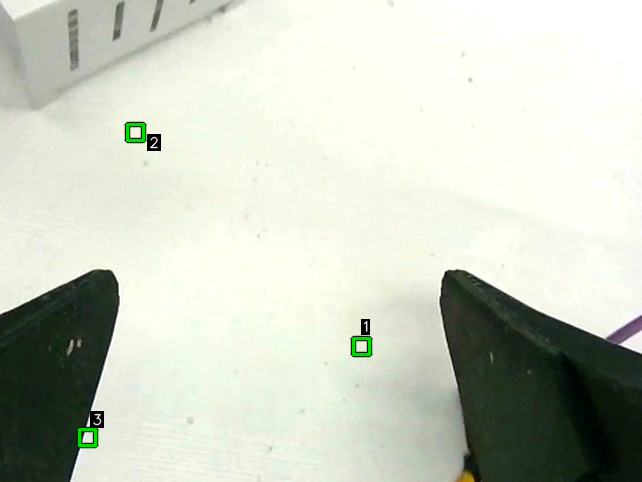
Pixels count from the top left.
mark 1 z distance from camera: 44.7 centimetres.
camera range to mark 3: 35.7 centimetres.
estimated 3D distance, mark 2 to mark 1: 24.5 centimetres.
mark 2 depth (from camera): 39.3 centimetres.
